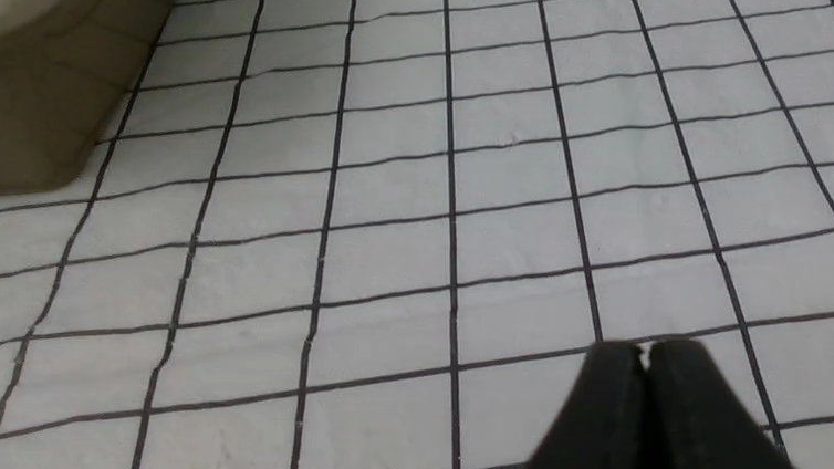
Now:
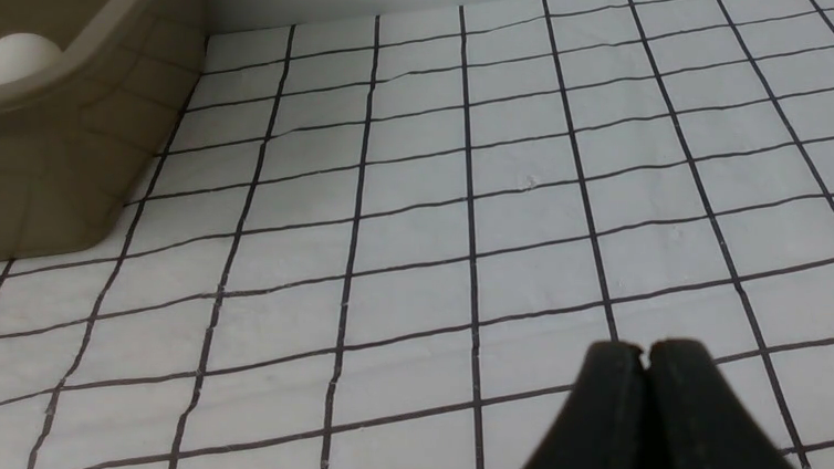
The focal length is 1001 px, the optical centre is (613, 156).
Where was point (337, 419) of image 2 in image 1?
[312, 380]
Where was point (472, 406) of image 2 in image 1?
[449, 371]
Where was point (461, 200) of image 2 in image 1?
[442, 154]
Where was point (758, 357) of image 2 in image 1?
[736, 332]
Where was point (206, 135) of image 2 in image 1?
[178, 72]
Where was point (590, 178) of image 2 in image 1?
[573, 136]
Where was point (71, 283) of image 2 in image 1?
[40, 225]
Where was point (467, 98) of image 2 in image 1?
[448, 45]
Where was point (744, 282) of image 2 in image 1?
[726, 253]
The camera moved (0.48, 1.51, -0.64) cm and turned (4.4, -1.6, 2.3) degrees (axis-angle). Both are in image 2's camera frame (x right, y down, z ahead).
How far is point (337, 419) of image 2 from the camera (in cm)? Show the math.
Same point in image 1: (312, 380)
Lens distortion: small
With the camera's turn undone = (312, 380) rotated by (-4.4, 1.6, -2.3) degrees = (347, 472)
Disparity in y = 472 - 419 = 53 px
Pixels from centre = 472 - 156 = 316 px
Depth = (focal length * move down - pixels from centre * move ahead) / disparity = (1001 * 1.51 - 316 * (-0.64)) / 53 = (1511.51 - (-202.24)) / 53 = 1713.75 / 53 = 32.3 cm
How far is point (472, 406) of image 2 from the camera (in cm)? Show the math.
Same point in image 1: (449, 371)
Lens distortion: small
With the camera's turn undone = (449, 371) rotated by (-4.4, 1.6, -2.3) degrees = (485, 458)
Disparity in y = 458 - 406 = 52 px
Pixels from centre = 458 - 156 = 302 px
Depth = (focal length * move down - pixels from centre * move ahead) / disparity = (1001 * 1.51 - 302 * (-0.64)) / 52 = (1511.51 - (-193.28)) / 52 = 1704.79 / 52 = 32.8 cm
